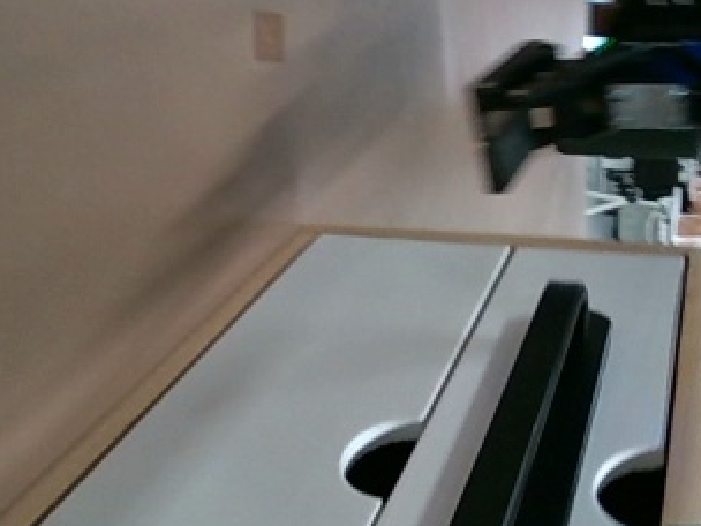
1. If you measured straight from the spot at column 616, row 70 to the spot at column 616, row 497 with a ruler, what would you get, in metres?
They're about 0.202 metres apart.
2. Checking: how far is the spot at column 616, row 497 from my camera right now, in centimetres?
Roughly 26.6 centimetres.
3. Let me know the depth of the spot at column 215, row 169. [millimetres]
394 millimetres from the camera.
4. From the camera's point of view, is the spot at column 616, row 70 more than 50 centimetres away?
nope
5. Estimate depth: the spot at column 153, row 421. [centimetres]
Somewhere near 33.7 centimetres.
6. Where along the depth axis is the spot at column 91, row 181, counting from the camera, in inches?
Approximately 12.6 inches.
